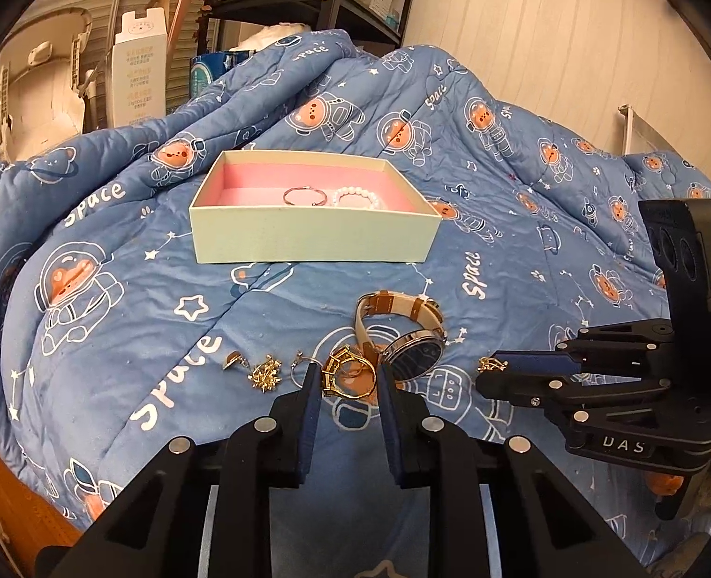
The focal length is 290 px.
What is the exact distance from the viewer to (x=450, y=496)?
1.96 inches

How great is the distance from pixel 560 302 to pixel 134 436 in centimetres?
38.2

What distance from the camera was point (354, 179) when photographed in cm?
33.9

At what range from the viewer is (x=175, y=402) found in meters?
0.115

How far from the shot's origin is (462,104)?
16.95 inches

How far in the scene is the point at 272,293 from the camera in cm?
19.2

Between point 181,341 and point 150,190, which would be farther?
point 150,190

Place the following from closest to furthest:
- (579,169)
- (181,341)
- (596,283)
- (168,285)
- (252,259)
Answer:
(181,341) < (168,285) < (252,259) < (596,283) < (579,169)

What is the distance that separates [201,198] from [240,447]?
7.77 inches

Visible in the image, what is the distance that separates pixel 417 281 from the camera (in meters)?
0.235

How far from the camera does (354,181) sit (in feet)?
1.114

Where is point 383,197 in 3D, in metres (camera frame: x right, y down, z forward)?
(0.035, -0.113, 0.344)

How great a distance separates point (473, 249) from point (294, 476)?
0.949ft

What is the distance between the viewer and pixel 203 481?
0.059 m

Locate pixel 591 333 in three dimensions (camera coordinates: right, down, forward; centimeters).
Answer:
(15.1, 2.7, 13.7)

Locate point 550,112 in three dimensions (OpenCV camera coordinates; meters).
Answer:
(0.943, -0.857, 0.948)

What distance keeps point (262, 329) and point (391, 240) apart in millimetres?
125

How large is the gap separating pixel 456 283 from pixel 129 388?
0.253 meters

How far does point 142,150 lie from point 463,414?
15.87 inches

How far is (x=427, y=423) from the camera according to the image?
0.256ft

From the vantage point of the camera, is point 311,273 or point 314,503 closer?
point 314,503

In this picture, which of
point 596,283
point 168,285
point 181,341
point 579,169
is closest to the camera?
point 181,341

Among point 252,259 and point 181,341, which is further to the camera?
point 252,259
